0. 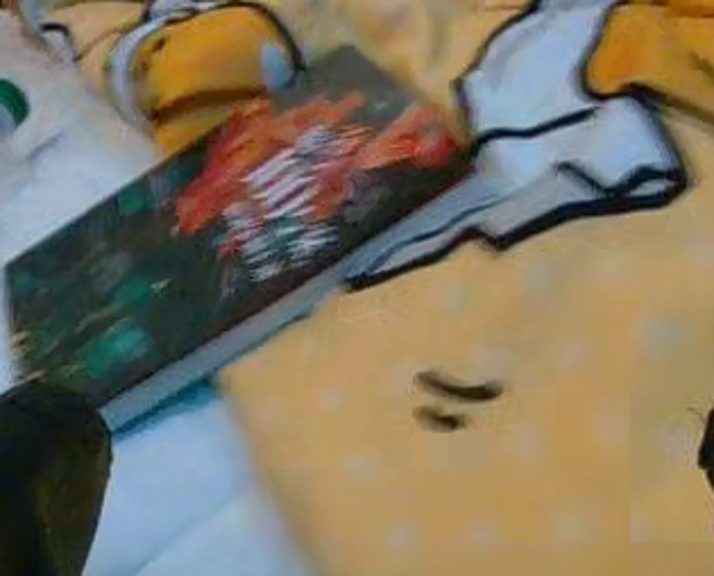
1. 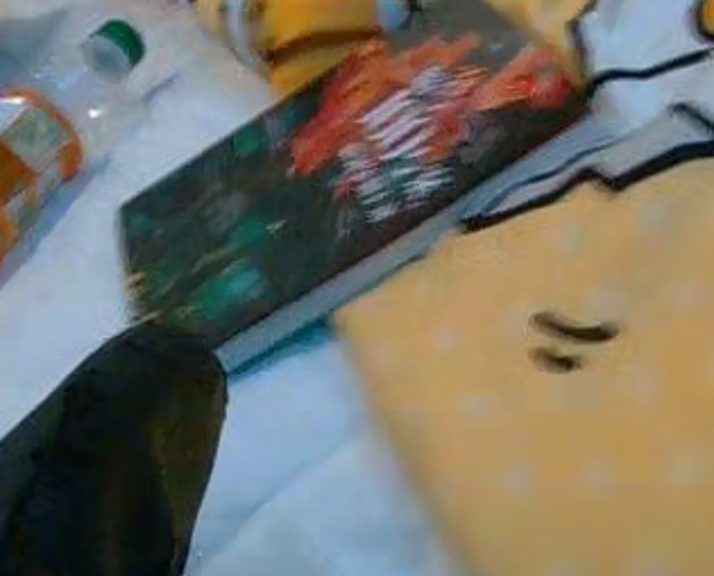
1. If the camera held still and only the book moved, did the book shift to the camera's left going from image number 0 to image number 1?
No.
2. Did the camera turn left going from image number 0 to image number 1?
Yes.
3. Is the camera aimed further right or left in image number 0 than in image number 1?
Right.
